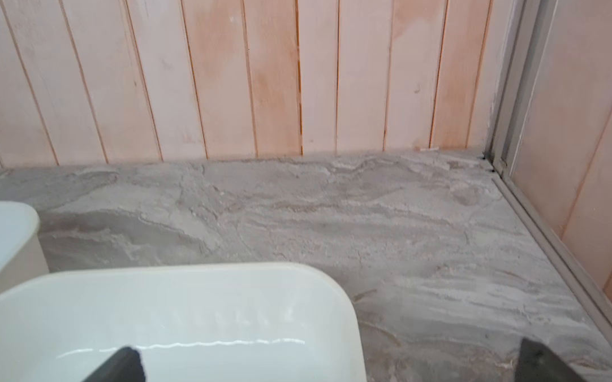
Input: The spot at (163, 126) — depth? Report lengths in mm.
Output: Roughly 528 millimetres.
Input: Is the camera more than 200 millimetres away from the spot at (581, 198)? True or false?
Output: True.
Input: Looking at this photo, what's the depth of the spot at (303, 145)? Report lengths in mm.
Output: Roughly 542 millimetres.
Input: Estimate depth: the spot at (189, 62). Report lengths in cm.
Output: Roughly 48.1 centimetres.
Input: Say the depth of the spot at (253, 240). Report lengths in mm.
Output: Roughly 391 millimetres.
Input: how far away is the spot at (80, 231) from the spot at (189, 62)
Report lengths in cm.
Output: Roughly 22.3 centimetres.
